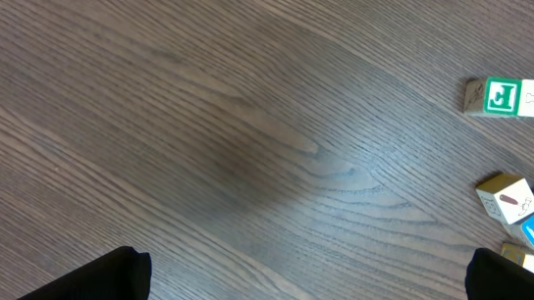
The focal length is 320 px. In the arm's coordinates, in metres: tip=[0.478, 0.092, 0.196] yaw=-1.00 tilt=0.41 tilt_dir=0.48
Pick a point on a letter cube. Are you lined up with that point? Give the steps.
Letter cube: at (506, 195)
Going straight down, the gripper lands at: (287, 180)
Error right in the picture ≈ 0.187 m
Error up in the picture ≈ -0.007 m
Picture right, in the arm's axes = (cos(yaw), sin(yaw)) = (cos(-1.00), sin(-1.00)) = (0.540, -0.841)
Picture up, in the arm's axes = (-sin(yaw), cos(yaw)) = (0.841, 0.540)
Move = error right × picture right + error up × picture up = 0.187 × (0.540, -0.841) + (-0.007) × (0.841, 0.540) = (0.095, -0.161) m
Target = tip + move = (0.478, 0.092) + (0.095, -0.161) = (0.573, -0.069) m
Distance to move = √(0.095² + (-0.161)²) = 0.187 m
Lined up (within 0.02 m)? 0.187 ≥ 0.02, so no
